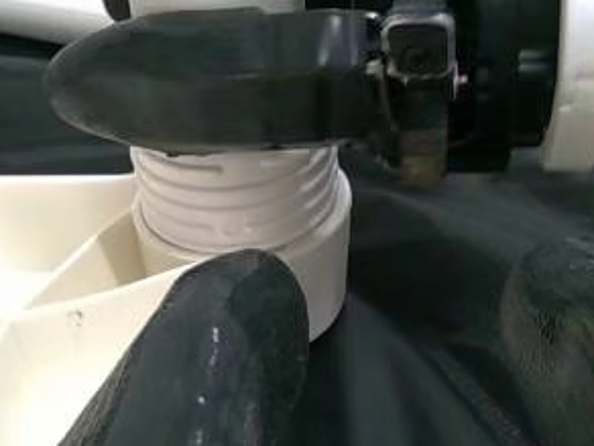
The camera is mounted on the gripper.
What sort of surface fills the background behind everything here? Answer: Dark, fabric-like material
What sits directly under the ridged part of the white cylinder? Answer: A smooth, wider white ring
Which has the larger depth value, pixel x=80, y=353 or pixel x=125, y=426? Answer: pixel x=80, y=353
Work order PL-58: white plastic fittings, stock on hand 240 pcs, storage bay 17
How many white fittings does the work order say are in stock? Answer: 240 pcs
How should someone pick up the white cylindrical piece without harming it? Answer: Grip it gently by its smooth lower part so the ridges aren't damaged.
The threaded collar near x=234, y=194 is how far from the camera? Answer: 0.166 m
